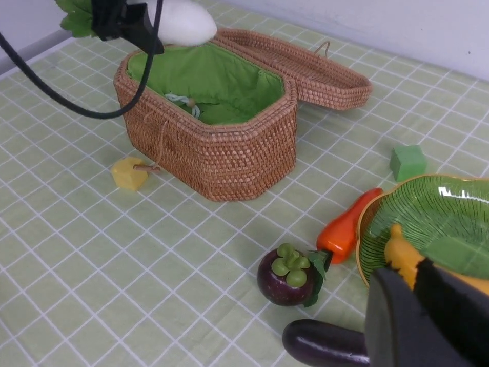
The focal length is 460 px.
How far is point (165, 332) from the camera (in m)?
0.516
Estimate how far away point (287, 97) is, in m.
0.582
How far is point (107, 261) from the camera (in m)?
0.593
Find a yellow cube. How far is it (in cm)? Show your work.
Position in the image: (130, 177)
Edges: (123, 158), (136, 191)
Apparent size = sqrt((136 - 123)**2 + (191 - 158)**2) = 35 px
Physical size ~ 5.1 cm
Depth = focal length * physical size / apparent size = 460 * 5.1 / 35 = 67.0 cm
